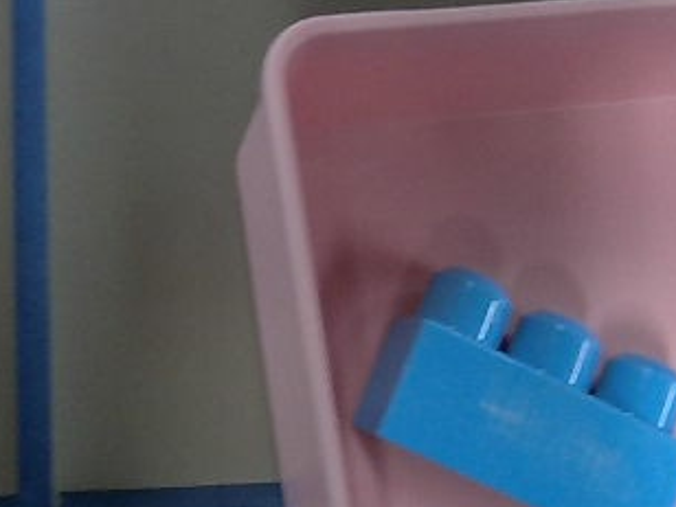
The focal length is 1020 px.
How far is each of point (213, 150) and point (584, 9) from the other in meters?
0.130

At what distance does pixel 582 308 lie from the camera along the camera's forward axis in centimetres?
34.9

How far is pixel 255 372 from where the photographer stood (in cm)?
32.2

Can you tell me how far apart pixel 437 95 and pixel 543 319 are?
76 mm

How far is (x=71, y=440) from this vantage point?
308 millimetres

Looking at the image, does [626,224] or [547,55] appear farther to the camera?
[626,224]

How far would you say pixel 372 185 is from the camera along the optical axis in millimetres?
331

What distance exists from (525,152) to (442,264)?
4.9 cm

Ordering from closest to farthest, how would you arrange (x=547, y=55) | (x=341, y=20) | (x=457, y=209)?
(x=341, y=20), (x=547, y=55), (x=457, y=209)

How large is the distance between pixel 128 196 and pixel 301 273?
0.106m

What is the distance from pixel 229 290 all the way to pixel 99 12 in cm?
9.7

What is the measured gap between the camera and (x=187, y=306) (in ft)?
1.044

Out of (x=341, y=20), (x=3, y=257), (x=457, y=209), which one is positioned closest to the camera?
(x=341, y=20)

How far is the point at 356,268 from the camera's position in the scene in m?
0.329

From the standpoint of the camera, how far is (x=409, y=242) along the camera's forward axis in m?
0.334

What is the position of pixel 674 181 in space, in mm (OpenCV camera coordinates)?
(117, -25, 360)

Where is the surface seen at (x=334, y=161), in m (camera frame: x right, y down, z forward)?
(-0.001, -0.030, 0.328)

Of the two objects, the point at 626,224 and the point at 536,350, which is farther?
the point at 626,224

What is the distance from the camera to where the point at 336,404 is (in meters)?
0.326

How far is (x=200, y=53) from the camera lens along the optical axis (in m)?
0.322

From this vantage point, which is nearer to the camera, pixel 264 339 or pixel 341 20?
pixel 341 20

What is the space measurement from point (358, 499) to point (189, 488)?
5.3 centimetres

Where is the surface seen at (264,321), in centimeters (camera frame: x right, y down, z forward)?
(-2.2, 2.0, 30.1)
